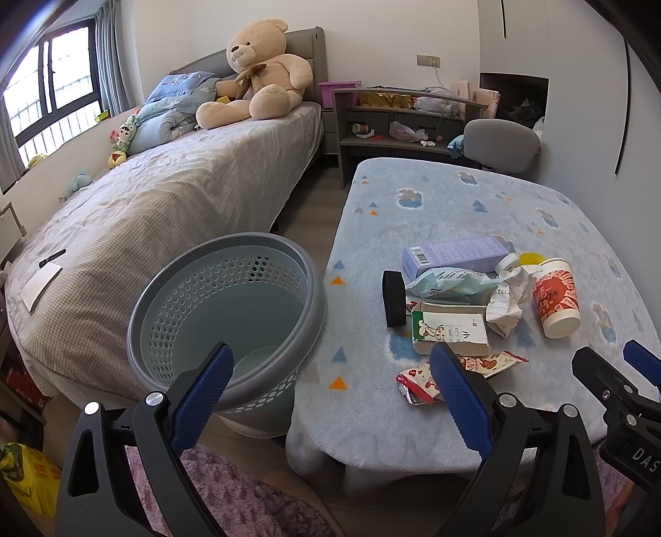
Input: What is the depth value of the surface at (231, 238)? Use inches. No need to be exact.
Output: roughly 14 inches
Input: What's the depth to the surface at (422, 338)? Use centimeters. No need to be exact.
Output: roughly 22 centimeters
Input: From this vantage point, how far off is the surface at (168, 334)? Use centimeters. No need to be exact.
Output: roughly 33 centimeters
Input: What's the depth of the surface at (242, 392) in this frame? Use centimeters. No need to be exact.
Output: roughly 19 centimeters
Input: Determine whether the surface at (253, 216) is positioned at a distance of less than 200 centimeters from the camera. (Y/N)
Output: Y
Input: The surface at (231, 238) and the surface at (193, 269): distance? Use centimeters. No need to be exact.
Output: roughly 8 centimeters
